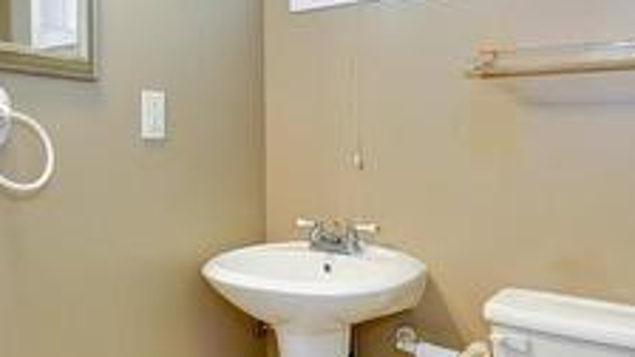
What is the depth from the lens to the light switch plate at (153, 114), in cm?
152.7
